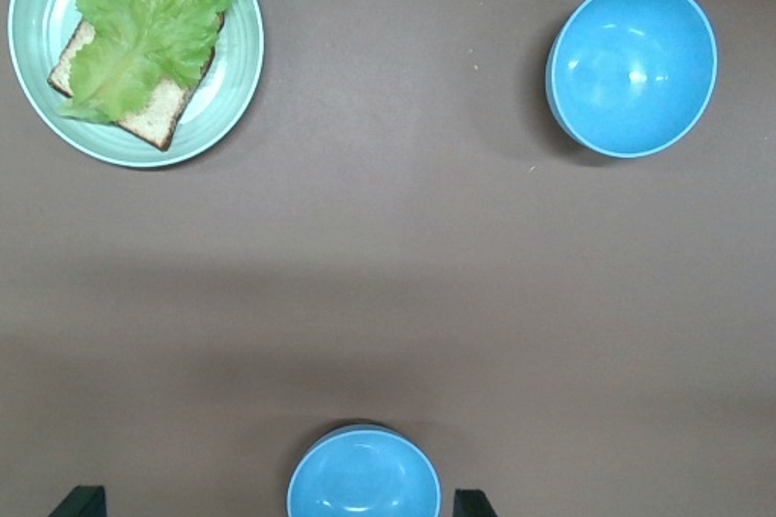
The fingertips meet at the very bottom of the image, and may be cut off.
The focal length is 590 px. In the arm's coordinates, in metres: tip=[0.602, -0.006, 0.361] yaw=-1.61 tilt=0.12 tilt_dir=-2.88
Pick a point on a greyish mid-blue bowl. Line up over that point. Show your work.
Greyish mid-blue bowl: pixel (366, 499)
Going straight down, the gripper lands at: (292, 264)
Error right in the image ≈ 0.063 m
Error up in the image ≈ -0.227 m
Image right, in the arm's axes = (cos(yaw), sin(yaw)) = (cos(-1.61), sin(-1.61)) = (-0.039, -0.999)
Image up, in the arm's axes = (-sin(yaw), cos(yaw)) = (0.999, -0.039)
Move = error right × image right + error up × image up = 0.063 × (-0.039, -0.999) + (-0.227) × (0.999, -0.039) = (-0.229, -0.054) m
Goal = tip + move = (0.602, -0.006) + (-0.229, -0.054) = (0.373, -0.060) m
Length of the move = √((-0.229)² + (-0.054)²) = 0.235 m
Lined up to begin with (within 0.02 m)? 0.235 ≥ 0.02, so no
